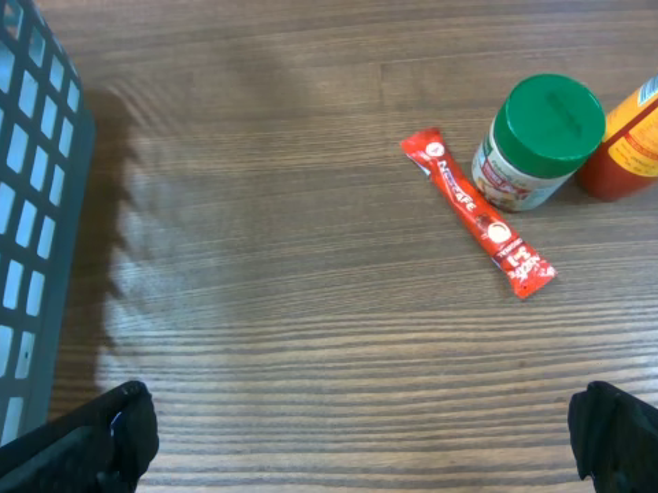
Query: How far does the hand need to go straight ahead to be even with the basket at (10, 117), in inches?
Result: Roughly 7.0 in ahead of the tips.
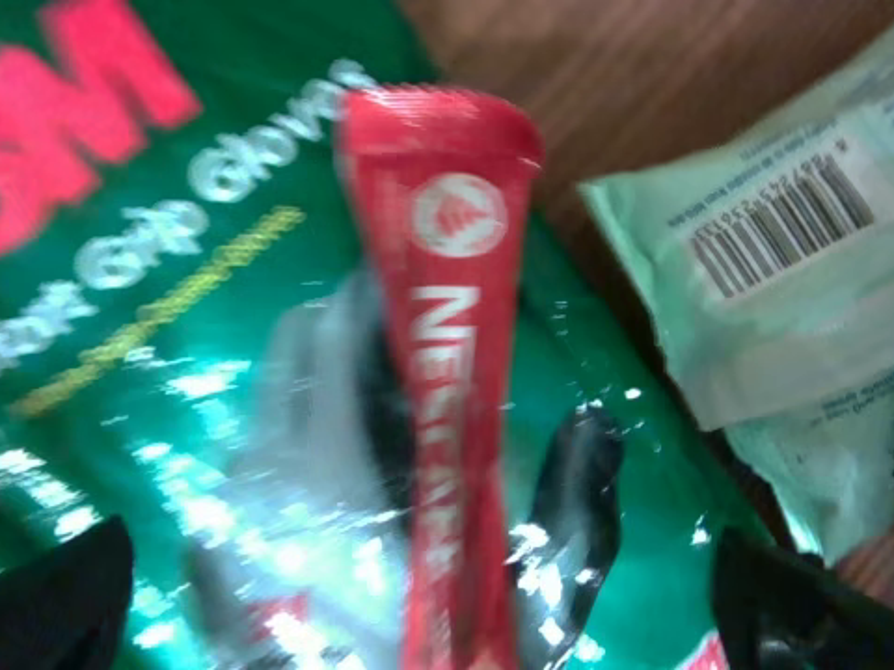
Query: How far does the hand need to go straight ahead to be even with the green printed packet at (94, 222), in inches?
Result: Roughly 1.6 in ahead of the tips.
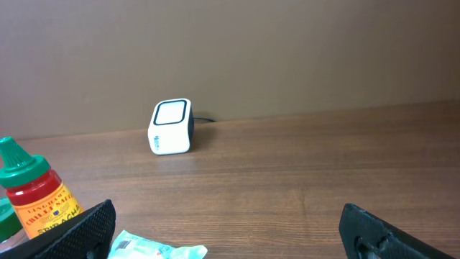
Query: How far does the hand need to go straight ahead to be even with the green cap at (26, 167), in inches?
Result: Roughly 4.6 in ahead of the tips.
